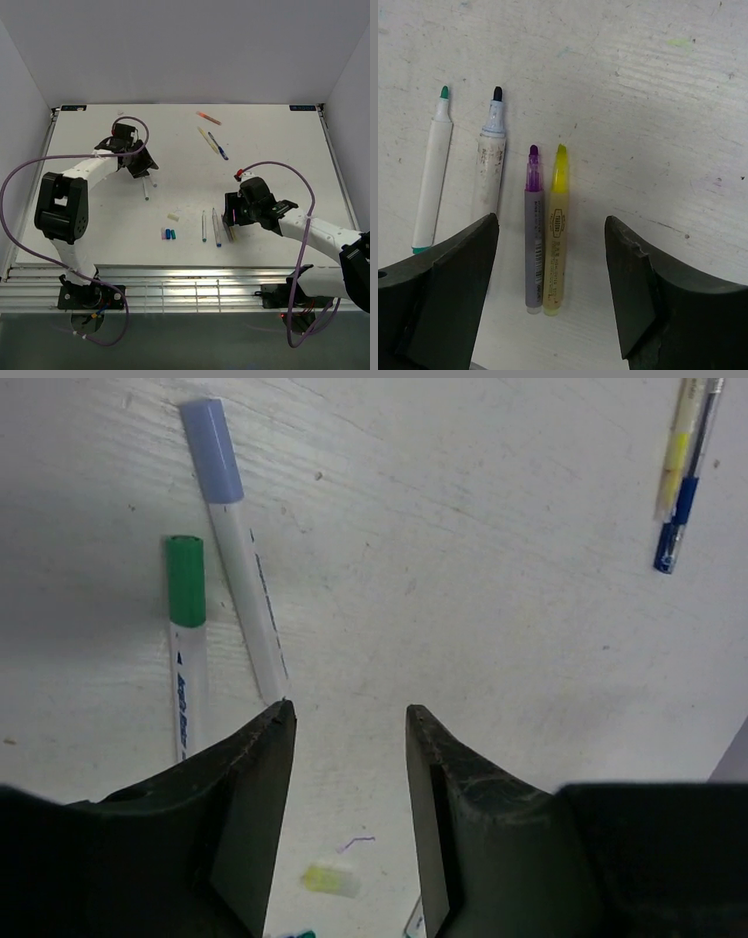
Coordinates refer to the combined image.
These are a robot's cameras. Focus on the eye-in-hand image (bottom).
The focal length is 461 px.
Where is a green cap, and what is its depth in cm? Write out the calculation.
Pixel: (183, 581)
Edges: (183, 535), (188, 627)
Size in the image = sqrt((188 - 183)^2 + (627 - 535)^2) = 92 px
Real size: about 3.2 cm
Depth = focal length * real size / size in the image = 461 * 3.2 / 92 = 16.0 cm
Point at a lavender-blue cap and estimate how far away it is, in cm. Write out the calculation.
Pixel: (212, 449)
Edges: (192, 457), (231, 447)
Size in the image = sqrt((231 - 192)^2 + (457 - 447)^2) = 40 px
Real size: about 1.3 cm
Depth = focal length * real size / size in the image = 461 * 1.3 / 40 = 15.0 cm
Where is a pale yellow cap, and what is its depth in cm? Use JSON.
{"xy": [327, 880], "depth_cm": 28.5}
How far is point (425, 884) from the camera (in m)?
0.11
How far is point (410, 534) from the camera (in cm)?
20.7
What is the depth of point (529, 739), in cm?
33.6
